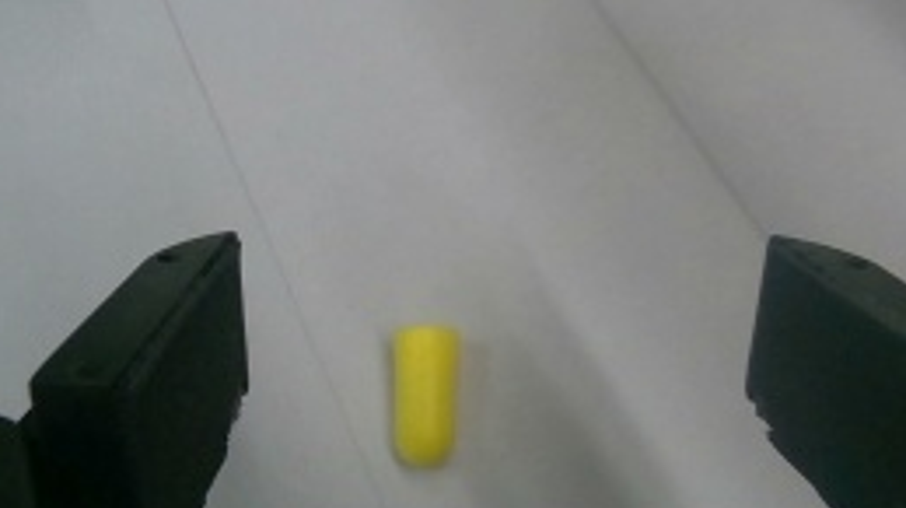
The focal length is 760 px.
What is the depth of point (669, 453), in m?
0.14
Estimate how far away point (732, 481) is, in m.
0.14
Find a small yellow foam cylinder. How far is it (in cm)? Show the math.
Position in the image: (425, 394)
Opposite edges: (422, 464), (428, 328)
Apparent size = sqrt((428 - 422)^2 + (464 - 328)^2) = 136 px
Physical size: about 2.4 cm
Distance = focal length * physical size / apparent size = 760 * 2.4 / 136 = 13.4 cm
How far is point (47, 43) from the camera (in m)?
0.19
